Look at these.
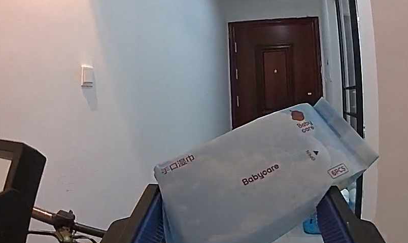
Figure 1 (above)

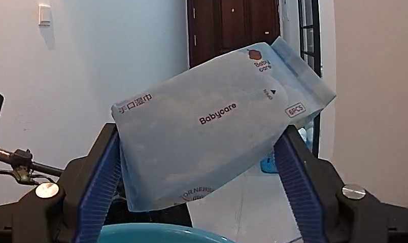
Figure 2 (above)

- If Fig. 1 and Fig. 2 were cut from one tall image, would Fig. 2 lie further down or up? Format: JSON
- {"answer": "down"}
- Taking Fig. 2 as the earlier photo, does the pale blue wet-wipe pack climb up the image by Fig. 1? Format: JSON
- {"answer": "no"}
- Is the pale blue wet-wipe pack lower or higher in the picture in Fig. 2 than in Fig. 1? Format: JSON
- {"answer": "higher"}
